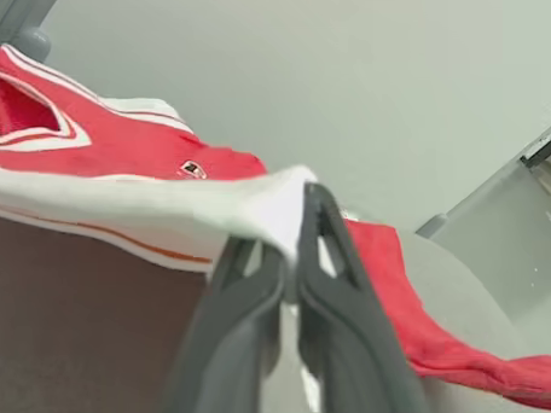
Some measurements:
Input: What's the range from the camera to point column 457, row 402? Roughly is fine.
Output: The camera is 49 centimeters from point column 457, row 402.
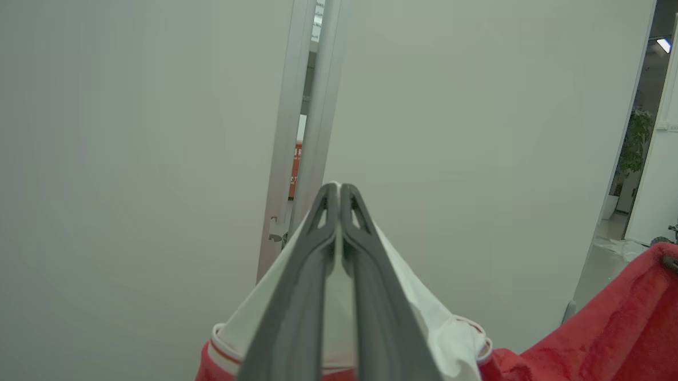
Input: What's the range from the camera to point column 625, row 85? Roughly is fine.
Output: The camera is 78 centimeters from point column 625, row 85.
